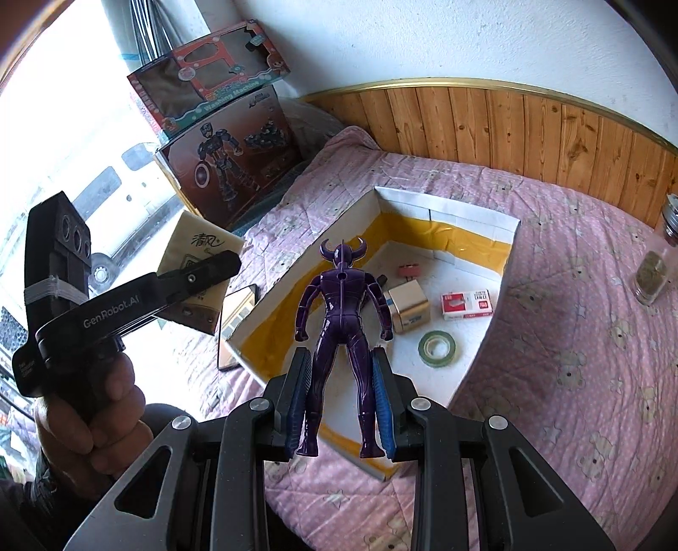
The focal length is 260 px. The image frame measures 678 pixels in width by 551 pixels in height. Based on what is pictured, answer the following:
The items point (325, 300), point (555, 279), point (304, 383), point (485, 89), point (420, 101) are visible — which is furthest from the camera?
point (420, 101)

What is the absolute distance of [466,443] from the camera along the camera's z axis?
60 mm

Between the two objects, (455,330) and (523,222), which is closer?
(455,330)

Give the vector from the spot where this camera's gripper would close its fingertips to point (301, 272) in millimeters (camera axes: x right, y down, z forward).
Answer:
(-46, -54, 189)

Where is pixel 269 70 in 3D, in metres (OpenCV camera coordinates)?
(-0.226, -0.706, 0.610)

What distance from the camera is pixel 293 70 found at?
2.113 ft

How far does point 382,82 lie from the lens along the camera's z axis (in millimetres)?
527

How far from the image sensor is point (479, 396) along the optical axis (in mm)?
252

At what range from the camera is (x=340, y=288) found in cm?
12.9

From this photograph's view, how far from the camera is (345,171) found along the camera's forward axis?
2.245 feet

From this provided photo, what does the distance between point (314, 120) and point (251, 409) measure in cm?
87.7

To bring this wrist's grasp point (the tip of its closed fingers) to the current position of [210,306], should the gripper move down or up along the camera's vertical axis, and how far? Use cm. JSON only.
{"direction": "up", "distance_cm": 2.4}

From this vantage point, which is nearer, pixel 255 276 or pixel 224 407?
pixel 224 407

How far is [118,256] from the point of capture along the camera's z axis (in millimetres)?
1021

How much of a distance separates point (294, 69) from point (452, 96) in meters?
0.536

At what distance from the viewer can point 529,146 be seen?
1.338ft

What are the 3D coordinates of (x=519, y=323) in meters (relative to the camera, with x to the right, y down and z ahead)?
(0.242, 0.049, 0.286)

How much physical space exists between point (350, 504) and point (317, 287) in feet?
0.836

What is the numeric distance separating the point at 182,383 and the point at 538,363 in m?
0.569

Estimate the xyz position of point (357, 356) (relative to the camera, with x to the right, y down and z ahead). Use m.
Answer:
(0.008, 0.030, 0.111)

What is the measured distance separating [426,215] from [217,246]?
11.24 inches

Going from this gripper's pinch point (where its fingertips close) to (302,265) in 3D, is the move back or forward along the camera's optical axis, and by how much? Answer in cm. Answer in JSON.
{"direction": "forward", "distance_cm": 18.7}

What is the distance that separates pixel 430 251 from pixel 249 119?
66.7 cm

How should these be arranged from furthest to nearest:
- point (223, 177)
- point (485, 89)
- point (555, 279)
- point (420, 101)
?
point (223, 177) → point (420, 101) → point (485, 89) → point (555, 279)

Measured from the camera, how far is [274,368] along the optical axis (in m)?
0.333

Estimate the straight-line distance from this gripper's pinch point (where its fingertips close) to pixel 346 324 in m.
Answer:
0.023

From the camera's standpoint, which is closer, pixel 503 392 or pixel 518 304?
pixel 503 392
